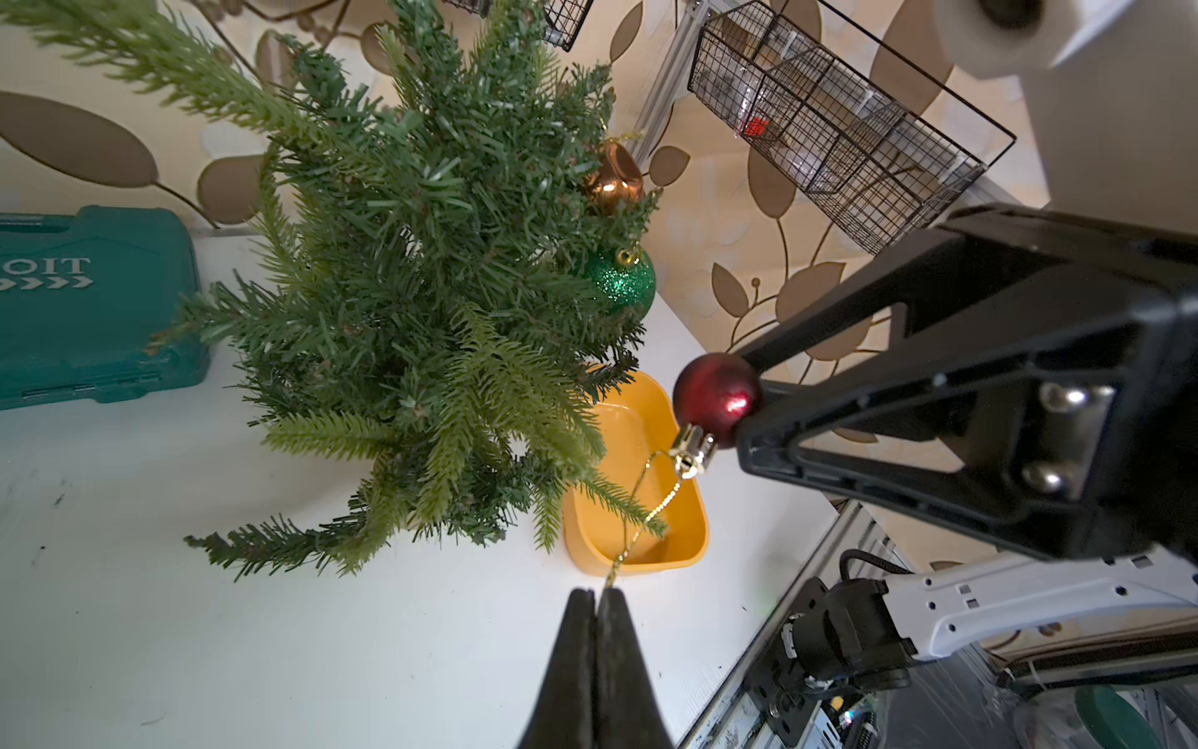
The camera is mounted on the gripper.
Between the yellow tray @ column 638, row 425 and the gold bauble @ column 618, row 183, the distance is 42 cm.
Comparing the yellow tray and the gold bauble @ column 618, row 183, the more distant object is the yellow tray.
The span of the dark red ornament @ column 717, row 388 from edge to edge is 2 cm.
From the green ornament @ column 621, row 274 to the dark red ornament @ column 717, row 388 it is 12 cm.
